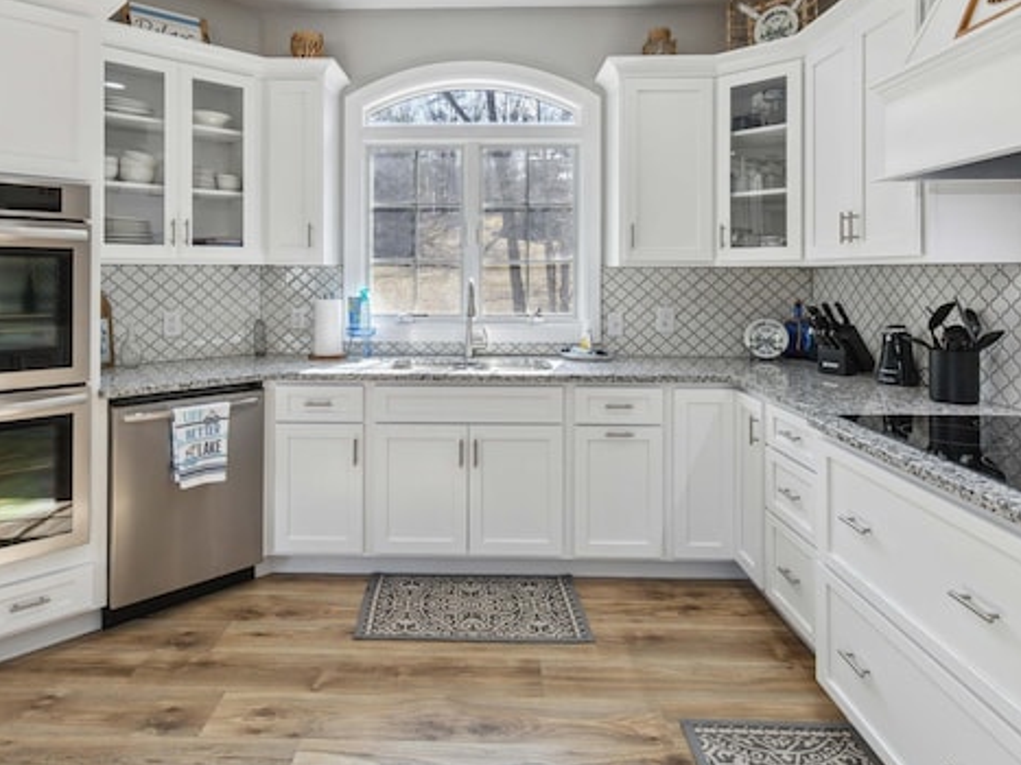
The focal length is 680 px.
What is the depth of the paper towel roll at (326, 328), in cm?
342.2
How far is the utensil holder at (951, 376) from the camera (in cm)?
220.9
